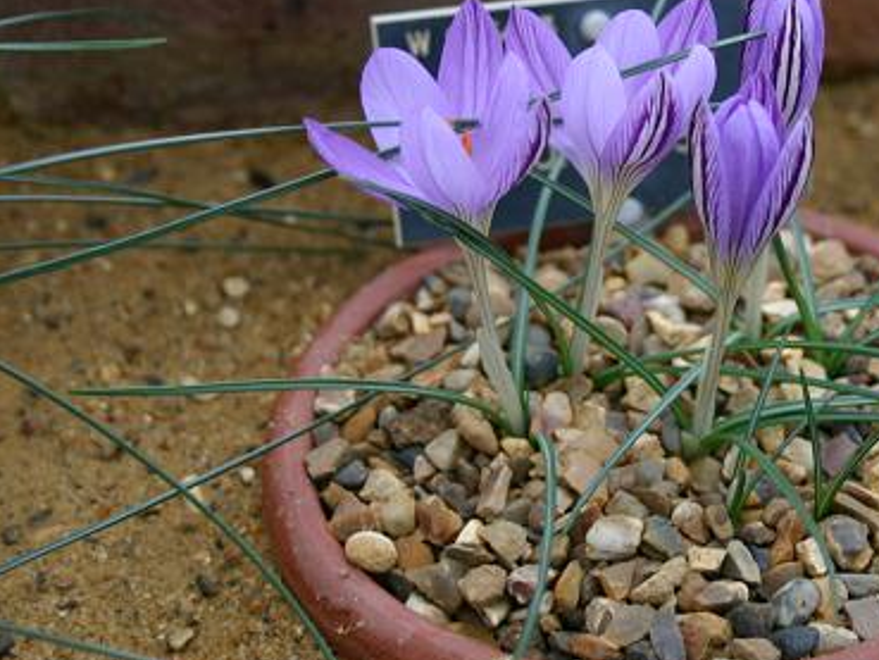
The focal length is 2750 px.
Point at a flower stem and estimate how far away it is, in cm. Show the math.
Pixel: (494, 346)
Opposite edges: (465, 246), (518, 432)
Apparent span = √((518 - 465)² + (432 - 246)²) = 193 px
Physical span ≈ 5.6 cm
Distance from the camera = focal length · physical span / apparent span = 2750 · 5.6 / 193 = 79.8 cm
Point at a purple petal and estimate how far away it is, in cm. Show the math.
Pixel: (706, 170)
Opposite edges: (701, 103), (713, 251)
Apparent span = √((713 - 701)² + (251 - 103)²) = 148 px
Physical span ≈ 3.8 cm
Distance from the camera = focal length · physical span / apparent span = 2750 · 3.8 / 148 = 70.6 cm
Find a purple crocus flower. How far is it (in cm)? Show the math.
Pixel: (449, 146)
Opposite edges: (463, 3), (515, 427)
Apparent span = √((515 - 463)² + (427 - 3)²) = 427 px
Physical span ≈ 11.3 cm
Distance from the camera = focal length · physical span / apparent span = 2750 · 11.3 / 427 = 72.8 cm
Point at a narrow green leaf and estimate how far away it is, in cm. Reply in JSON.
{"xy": [539, 561], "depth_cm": 76.1}
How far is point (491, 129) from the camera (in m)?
0.723
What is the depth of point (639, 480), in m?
0.800
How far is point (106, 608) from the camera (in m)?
0.835
